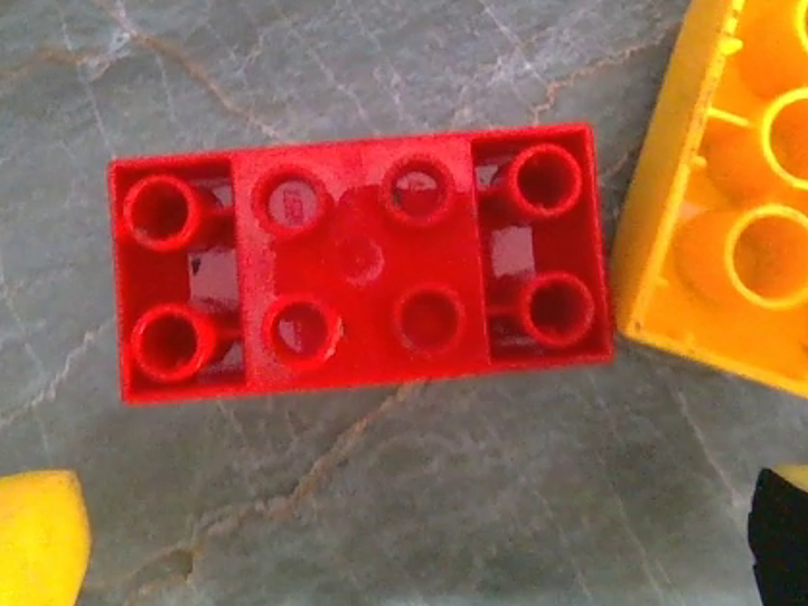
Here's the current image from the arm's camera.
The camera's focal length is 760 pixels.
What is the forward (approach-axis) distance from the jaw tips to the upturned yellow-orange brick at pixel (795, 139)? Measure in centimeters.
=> 2.6 centimeters from the fingertips.
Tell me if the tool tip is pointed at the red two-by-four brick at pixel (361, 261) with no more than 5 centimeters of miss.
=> Yes
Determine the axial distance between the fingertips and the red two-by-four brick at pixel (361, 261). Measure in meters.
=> It's 0.013 meters.
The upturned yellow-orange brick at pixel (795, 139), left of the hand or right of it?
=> It's right for the upturned yellow-orange brick at pixel (795, 139).
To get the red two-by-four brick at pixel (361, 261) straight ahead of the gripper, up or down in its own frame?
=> For pointing at the red two-by-four brick at pixel (361, 261), the required vertical shift in the gripper's own frame is up.
